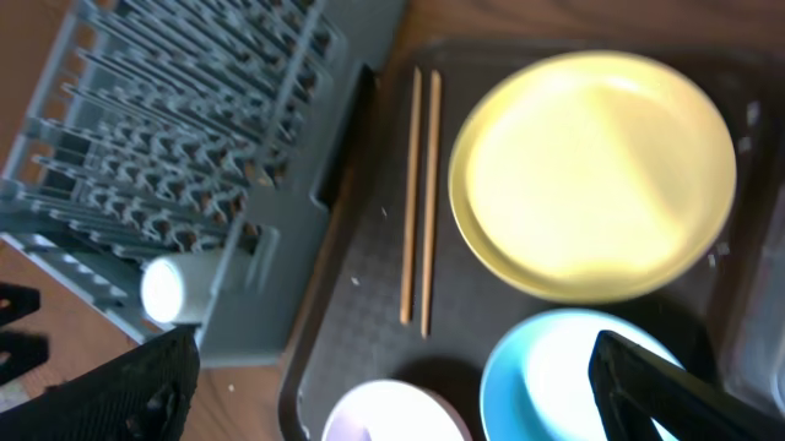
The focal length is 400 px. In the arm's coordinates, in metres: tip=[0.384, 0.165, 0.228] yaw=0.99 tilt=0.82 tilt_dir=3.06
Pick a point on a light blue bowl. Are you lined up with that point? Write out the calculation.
Light blue bowl: pixel (537, 406)
Where the gripper would land, going straight down: (527, 341)
Gap right in the image ≈ 0.000 m
Gap up in the image ≈ -0.044 m
Image right, in the arm's axes = (cos(yaw), sin(yaw)) = (cos(0.99), sin(0.99)) = (0.549, 0.836)
Image up, in the arm's axes = (-sin(yaw), cos(yaw)) = (-0.836, 0.549)
Move = gap right × image right + gap up × image up = 0.000 × (0.549, 0.836) + (-0.044) × (-0.836, 0.549) = (0.037, -0.024) m
Goal = tip + move = (0.384, 0.165) + (0.037, -0.024) = (0.421, 0.141) m
Distance to move = √(0.037² + (-0.024)²) = 0.044 m
Lined up (within 0.02 m)? 0.044 ≥ 0.02, so no
